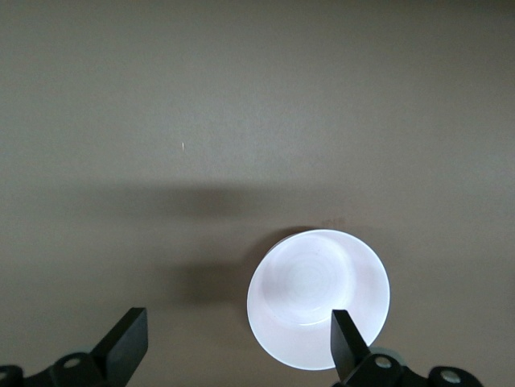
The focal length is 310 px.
Q1. Is the pink bowl @ (318, 299) left or right of the gripper, and by how much?
[A] 6.6 cm to the right [B] 6.6 cm to the left
A1. A

Q2. How far away along the pointing direction is the pink bowl @ (318, 299) from the gripper fingertips?
[A] 13.1 cm [B] 8.8 cm
A2. A

